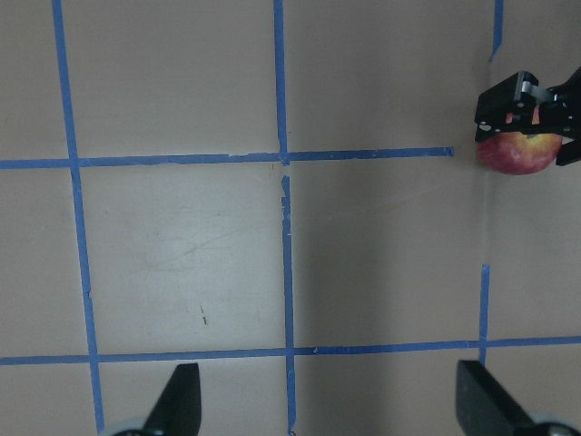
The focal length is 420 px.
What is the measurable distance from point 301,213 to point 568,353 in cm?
38.4

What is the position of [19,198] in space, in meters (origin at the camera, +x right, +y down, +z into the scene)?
(-0.313, -0.024, 0.481)

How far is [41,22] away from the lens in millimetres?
451

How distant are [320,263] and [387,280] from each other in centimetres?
8.4

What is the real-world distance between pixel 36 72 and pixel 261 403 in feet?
1.532

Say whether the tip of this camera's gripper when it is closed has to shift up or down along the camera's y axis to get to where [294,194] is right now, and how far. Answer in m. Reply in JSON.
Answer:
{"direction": "up", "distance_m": 0.086}

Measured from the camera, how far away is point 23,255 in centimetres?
49.2

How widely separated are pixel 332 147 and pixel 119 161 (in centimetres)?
24.3

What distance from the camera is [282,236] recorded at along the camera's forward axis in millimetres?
497

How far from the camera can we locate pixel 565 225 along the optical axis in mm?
504

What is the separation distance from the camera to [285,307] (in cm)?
51.1

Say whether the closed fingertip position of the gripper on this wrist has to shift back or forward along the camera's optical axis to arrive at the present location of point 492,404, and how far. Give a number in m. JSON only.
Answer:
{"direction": "back", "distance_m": 0.043}

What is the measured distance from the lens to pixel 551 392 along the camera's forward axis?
539 mm

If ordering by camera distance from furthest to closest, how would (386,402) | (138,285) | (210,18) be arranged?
(386,402) > (138,285) > (210,18)

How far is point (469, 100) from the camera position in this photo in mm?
477

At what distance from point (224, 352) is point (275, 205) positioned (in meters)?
0.193

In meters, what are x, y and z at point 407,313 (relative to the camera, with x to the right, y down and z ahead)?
(0.140, 0.115, 0.516)

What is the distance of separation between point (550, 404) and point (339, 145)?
1.416 feet

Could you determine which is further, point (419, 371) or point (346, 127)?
point (419, 371)

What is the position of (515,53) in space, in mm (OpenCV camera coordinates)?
(249, -187, 470)

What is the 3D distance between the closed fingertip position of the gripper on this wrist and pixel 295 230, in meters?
0.339

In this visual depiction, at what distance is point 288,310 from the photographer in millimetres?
512

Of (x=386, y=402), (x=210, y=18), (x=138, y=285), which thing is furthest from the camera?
(x=386, y=402)

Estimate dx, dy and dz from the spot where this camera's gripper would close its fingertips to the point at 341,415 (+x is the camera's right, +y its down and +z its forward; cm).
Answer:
(5.0, 19.2, 37.5)

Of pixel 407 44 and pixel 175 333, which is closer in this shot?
pixel 407 44

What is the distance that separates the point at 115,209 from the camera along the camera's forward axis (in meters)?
0.487

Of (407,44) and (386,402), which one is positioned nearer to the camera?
(407,44)
